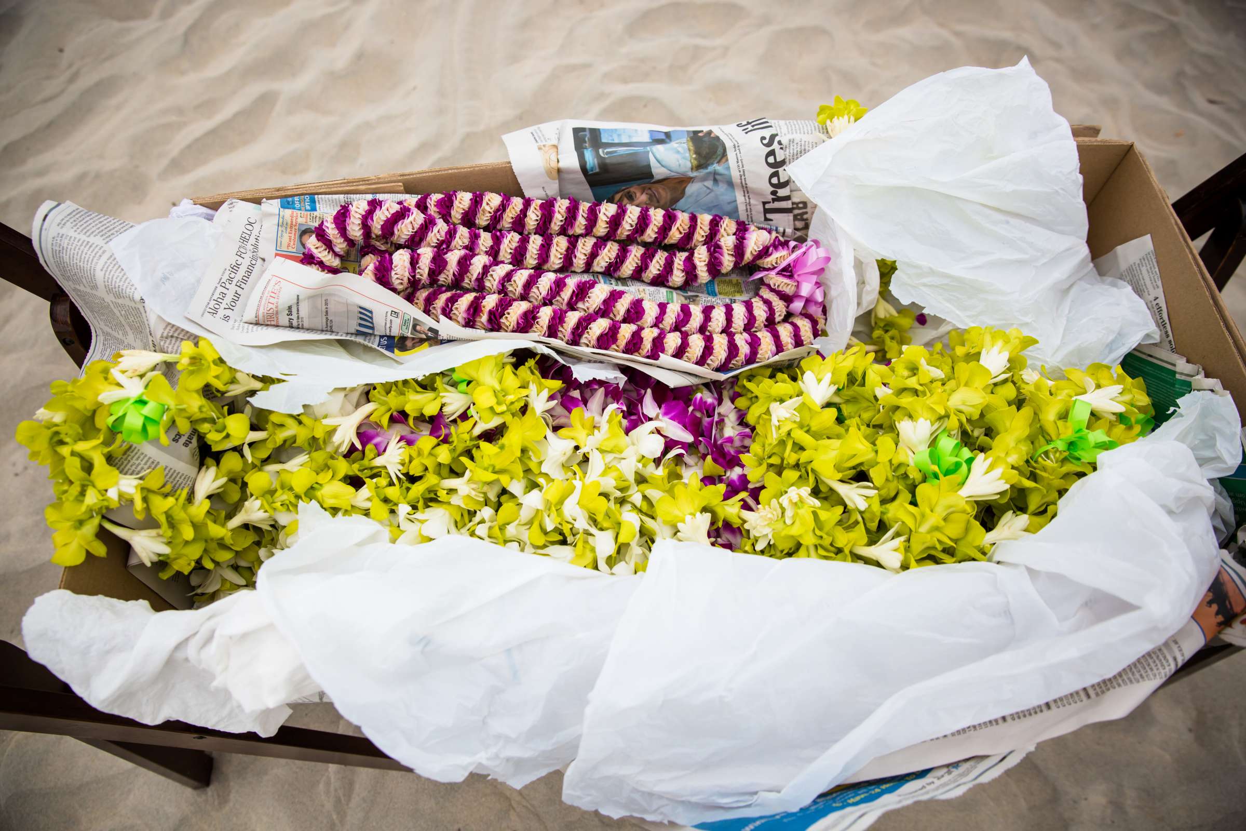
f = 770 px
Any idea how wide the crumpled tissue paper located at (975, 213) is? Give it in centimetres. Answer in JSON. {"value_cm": 33.4}
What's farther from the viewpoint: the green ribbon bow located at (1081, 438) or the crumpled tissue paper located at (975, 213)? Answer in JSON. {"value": "crumpled tissue paper"}
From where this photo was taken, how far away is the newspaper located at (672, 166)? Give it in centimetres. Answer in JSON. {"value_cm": 78.8}
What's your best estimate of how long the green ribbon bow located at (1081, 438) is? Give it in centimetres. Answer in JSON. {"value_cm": 8.5}
